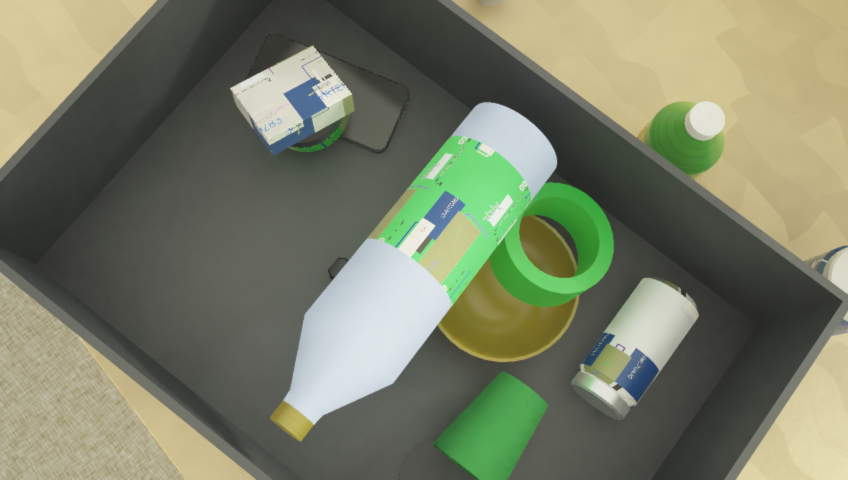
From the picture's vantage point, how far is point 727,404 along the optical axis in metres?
0.82

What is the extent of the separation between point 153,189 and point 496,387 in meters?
0.38

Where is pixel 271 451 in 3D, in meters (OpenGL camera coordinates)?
(-0.141, -0.196, -0.852)

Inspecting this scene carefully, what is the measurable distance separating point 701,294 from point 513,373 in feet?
0.67

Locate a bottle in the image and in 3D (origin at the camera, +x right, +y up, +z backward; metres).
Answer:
(415, 264), at (-0.007, -0.019, -0.706)

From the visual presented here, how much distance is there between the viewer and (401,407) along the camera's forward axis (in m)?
0.87

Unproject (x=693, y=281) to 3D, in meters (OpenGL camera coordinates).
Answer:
(0.267, -0.041, -0.909)

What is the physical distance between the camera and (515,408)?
0.80 m

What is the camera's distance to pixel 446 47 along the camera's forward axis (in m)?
0.84

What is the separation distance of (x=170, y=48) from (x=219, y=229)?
0.585 feet

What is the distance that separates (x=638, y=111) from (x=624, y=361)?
0.892 ft

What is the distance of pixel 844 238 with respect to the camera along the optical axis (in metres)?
0.93

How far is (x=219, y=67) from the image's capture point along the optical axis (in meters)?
0.93

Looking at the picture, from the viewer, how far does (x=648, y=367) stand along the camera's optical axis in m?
0.83

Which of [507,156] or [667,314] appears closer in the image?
[507,156]

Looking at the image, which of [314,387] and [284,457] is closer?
[314,387]

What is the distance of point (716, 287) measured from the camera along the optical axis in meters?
0.89

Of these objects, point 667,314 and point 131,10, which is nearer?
point 667,314
